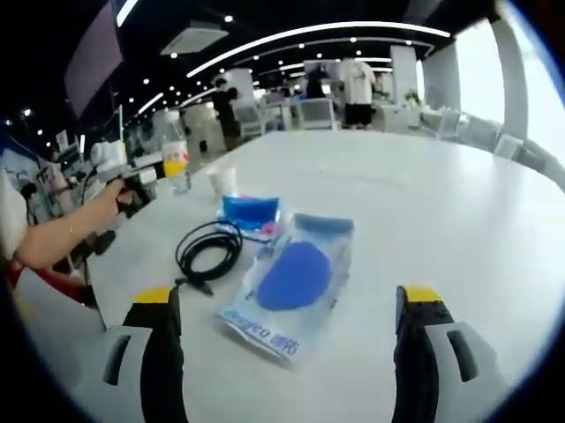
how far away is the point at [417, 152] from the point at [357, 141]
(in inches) approx 10.2 inches
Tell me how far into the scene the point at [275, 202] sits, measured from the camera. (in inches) Around 12.1 inches.
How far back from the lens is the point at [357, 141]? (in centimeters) It's roughly 71.7 centimeters from the lens.
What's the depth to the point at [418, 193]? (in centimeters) About 33.7 centimeters.
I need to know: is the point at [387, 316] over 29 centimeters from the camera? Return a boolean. False
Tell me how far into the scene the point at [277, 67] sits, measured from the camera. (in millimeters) I'd say 4332 millimeters.
